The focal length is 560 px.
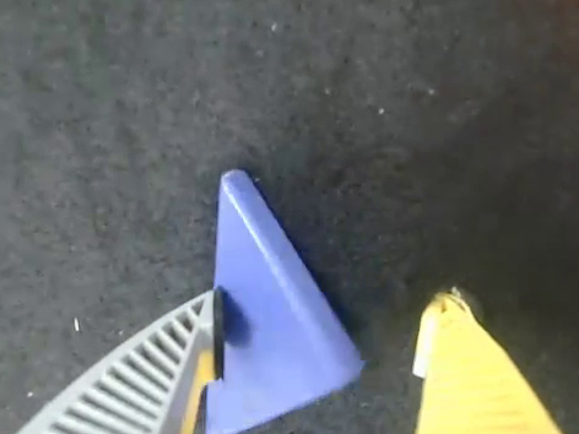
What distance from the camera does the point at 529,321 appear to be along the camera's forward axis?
0.12 meters

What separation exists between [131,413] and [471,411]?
5.3 cm

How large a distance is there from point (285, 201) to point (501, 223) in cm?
4.4

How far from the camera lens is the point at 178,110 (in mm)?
112

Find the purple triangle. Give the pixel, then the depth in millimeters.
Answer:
(265, 307), 115 millimeters

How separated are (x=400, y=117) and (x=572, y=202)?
3.8cm

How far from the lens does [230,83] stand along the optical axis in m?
0.11

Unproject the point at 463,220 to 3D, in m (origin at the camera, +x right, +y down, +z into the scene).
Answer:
(0.035, 0.001, 0.116)

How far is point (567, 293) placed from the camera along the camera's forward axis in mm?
120

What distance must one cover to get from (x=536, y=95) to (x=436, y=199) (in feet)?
0.09

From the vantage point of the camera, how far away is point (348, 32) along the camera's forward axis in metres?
0.11

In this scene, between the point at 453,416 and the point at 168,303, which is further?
the point at 168,303

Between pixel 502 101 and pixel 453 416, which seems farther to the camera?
pixel 502 101

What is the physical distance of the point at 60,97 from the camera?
112 mm

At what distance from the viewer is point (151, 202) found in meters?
0.12

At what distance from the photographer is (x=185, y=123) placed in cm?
11.2

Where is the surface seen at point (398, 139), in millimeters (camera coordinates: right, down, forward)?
(21, -15, 112)
